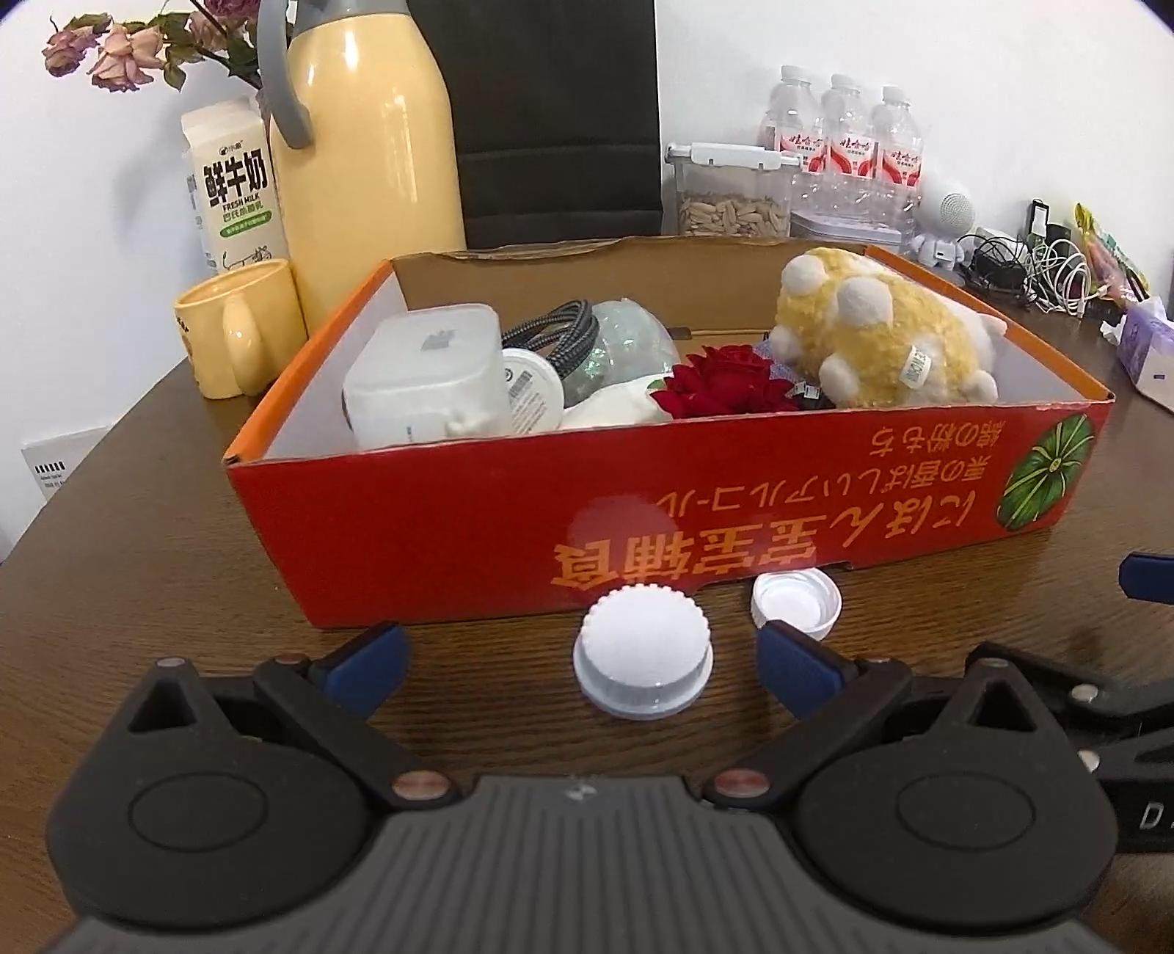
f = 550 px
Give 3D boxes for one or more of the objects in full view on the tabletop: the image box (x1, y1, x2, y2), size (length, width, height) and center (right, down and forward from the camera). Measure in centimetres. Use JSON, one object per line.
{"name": "white plastic bottle cap", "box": [573, 584, 712, 720], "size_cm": [3.7, 3.5, 1.7], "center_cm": [1.6, 5.2, 15.2]}

